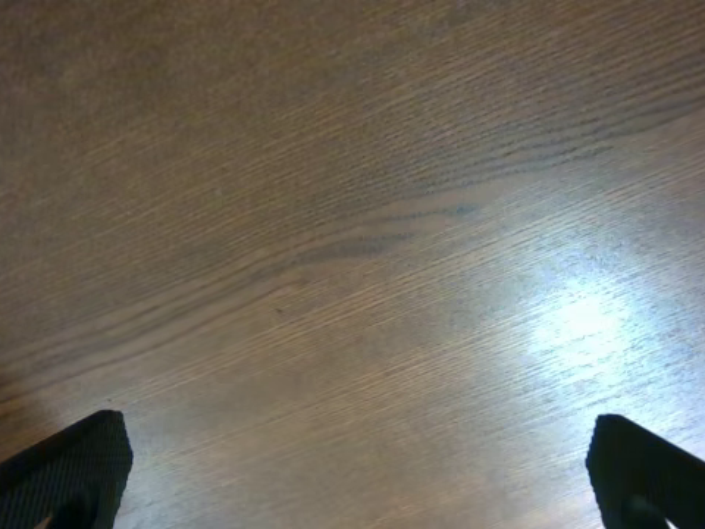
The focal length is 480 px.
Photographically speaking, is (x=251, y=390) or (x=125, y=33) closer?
(x=125, y=33)

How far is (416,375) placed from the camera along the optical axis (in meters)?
0.285

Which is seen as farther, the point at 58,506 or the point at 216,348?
the point at 216,348

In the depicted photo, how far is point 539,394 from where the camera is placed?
0.968 feet

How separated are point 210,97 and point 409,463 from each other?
246 millimetres

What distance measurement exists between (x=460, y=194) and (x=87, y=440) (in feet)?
0.678

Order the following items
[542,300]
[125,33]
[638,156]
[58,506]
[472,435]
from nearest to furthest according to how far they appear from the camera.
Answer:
[58,506]
[125,33]
[638,156]
[542,300]
[472,435]

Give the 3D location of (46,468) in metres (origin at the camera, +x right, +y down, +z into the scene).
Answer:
(-0.046, 0.031, 0.072)

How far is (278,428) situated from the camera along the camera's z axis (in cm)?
29.3

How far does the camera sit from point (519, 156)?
24.4 centimetres

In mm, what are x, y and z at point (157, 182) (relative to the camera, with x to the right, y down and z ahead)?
(-97, -41, 239)

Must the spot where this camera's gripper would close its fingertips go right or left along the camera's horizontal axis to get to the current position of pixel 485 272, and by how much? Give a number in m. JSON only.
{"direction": "right", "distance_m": 0.073}

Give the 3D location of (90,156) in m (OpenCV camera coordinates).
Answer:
(-0.128, -0.053, 0.233)

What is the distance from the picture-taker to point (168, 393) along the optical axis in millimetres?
280

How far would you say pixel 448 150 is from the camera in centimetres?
24.1

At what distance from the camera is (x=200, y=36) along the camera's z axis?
0.714 ft

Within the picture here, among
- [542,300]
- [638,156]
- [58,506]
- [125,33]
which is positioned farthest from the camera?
[542,300]

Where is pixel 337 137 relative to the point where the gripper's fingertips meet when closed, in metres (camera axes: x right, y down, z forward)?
(-0.009, -0.097, 0.141)

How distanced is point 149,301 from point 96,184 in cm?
6.6

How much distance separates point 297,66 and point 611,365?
25.1 centimetres

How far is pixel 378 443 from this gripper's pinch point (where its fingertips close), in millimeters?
220

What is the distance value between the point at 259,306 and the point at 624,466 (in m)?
0.207

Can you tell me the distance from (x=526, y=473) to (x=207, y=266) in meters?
0.246

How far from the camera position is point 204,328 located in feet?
0.875

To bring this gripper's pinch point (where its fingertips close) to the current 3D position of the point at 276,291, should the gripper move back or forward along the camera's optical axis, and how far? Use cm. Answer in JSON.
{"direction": "forward", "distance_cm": 16.7}

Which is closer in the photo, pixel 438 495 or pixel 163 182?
pixel 163 182

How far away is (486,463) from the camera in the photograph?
1.023ft
